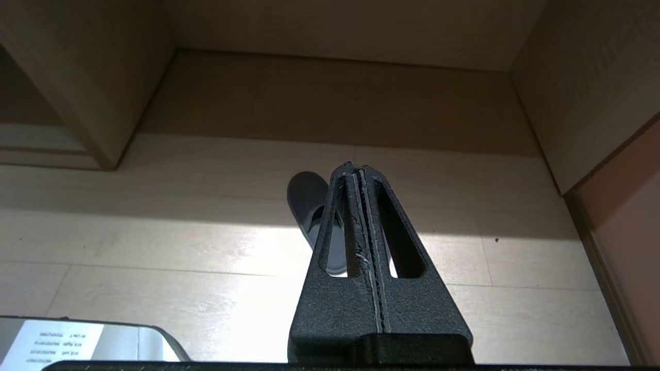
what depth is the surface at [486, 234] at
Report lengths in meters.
Measured from the camera, the surface at [486, 234] is 0.808 meters away.

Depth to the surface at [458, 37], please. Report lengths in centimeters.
The surface at [458, 37] is at a depth of 106.8 centimeters.

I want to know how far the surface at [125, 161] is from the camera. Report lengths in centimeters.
From the viewpoint of this photo, the surface at [125, 161] is 87.4 centimeters away.

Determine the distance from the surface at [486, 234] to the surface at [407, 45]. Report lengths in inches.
The real-world distance between the surface at [486, 234] and the surface at [407, 45] is approximately 26.1 inches.

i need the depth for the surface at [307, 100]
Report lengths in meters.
The range from the camera to the surface at [307, 100] is 1.031 meters.

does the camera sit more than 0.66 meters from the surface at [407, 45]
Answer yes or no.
yes

